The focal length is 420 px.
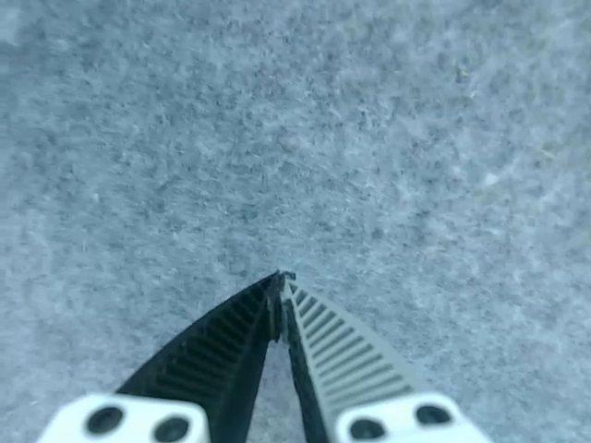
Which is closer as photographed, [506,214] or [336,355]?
[336,355]

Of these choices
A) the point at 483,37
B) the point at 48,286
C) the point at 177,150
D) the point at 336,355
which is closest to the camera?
the point at 336,355

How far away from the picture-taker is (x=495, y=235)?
132 millimetres

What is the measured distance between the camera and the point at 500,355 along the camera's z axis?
0.141m

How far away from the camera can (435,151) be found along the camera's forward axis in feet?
0.422

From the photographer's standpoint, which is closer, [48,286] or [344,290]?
[344,290]

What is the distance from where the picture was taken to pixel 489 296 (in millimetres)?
137

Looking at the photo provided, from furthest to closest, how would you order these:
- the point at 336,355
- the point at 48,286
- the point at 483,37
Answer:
the point at 48,286 → the point at 483,37 → the point at 336,355

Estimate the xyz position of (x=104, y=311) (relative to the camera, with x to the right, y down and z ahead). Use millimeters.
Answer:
(-75, 36, 166)

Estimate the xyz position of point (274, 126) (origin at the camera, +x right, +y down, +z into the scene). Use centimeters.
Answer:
(-0.6, -3.1, 13.6)

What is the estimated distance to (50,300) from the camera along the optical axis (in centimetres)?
17.0

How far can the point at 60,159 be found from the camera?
0.153 m

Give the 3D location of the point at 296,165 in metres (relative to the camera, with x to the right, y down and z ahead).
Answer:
(0.001, -0.018, 0.138)

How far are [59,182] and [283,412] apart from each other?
121 mm

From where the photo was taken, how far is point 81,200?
156mm

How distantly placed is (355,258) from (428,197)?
31mm

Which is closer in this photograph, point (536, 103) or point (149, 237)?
point (536, 103)

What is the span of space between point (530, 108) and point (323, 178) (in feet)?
0.208

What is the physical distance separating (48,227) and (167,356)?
0.335 feet

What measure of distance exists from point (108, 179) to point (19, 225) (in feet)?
0.147

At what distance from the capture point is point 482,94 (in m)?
0.122

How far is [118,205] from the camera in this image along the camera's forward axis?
6.04 inches

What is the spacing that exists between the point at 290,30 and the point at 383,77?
3.2cm
